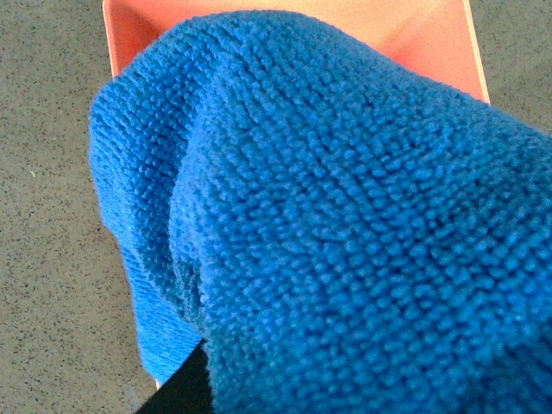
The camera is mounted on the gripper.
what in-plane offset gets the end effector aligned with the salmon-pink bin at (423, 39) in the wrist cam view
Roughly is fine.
11 cm right, 5 cm up
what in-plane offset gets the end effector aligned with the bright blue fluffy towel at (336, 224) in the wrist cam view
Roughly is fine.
0 cm right, 4 cm up
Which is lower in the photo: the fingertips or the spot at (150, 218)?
The fingertips
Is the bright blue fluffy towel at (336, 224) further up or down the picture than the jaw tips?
Up
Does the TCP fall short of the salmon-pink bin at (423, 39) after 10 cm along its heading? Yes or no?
Yes
